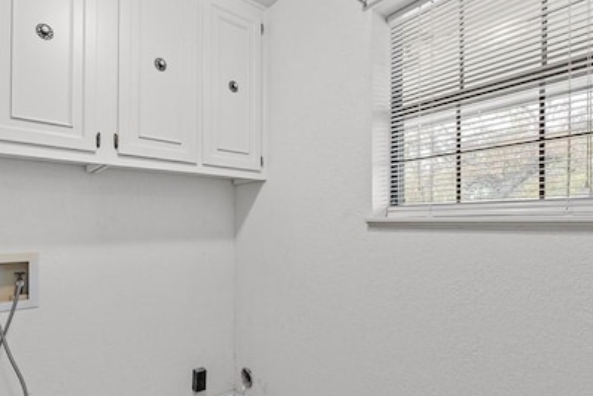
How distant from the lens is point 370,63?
65.5 inches

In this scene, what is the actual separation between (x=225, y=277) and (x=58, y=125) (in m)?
1.33

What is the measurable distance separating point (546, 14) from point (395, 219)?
0.78 metres

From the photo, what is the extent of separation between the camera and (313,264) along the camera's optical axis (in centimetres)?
183

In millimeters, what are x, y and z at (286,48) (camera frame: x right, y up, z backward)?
(-83, 822, -2048)

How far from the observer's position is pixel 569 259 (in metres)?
1.16

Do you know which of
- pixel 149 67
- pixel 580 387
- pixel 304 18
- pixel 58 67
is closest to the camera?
pixel 580 387

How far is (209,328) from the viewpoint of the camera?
6.97ft

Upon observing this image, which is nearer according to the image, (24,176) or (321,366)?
(24,176)

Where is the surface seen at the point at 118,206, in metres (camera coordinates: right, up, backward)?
(-0.97, -0.04, -1.76)

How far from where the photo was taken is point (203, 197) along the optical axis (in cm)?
214

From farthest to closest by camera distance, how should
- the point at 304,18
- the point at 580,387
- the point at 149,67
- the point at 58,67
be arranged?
the point at 304,18, the point at 149,67, the point at 58,67, the point at 580,387

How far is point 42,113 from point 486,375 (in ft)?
6.20

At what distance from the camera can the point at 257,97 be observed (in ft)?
6.90

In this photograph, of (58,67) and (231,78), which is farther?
(231,78)

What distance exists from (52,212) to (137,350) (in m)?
0.88

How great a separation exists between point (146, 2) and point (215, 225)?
4.11 feet

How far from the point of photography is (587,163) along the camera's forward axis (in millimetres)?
1218

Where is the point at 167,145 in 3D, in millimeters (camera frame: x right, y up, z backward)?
(-650, 259, -1679)

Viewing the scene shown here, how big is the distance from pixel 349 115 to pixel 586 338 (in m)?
1.13

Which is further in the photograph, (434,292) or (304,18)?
(304,18)

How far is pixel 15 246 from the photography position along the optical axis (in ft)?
4.55

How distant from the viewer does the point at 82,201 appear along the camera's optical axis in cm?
163
